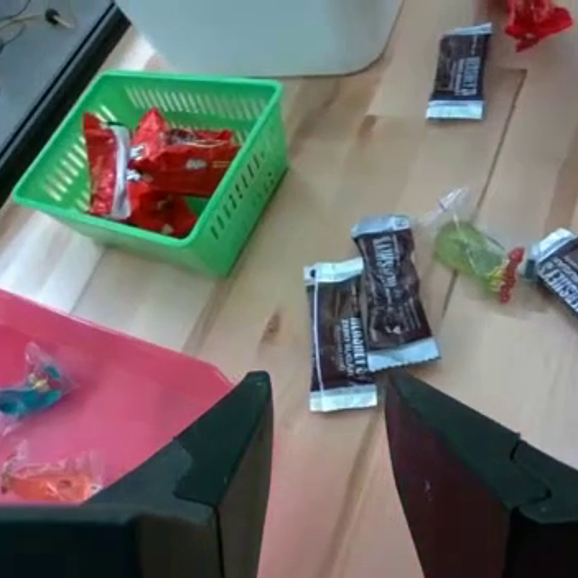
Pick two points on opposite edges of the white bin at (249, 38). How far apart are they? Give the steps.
Actual size: about 17.4 cm
Edge pixels: (145, 37), (387, 37)
Apparent size = 387 - 145 = 242 px
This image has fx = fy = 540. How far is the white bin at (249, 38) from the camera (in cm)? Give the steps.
Depth = focal length * actual size / apparent size = 540 * 17.4 / 242 = 38.8 cm
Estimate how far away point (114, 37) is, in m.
0.484
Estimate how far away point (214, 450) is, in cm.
7.1
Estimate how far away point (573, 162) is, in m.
0.273
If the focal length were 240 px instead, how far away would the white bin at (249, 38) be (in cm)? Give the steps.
Depth = focal length * actual size / apparent size = 240 * 17.4 / 242 = 17.3 cm
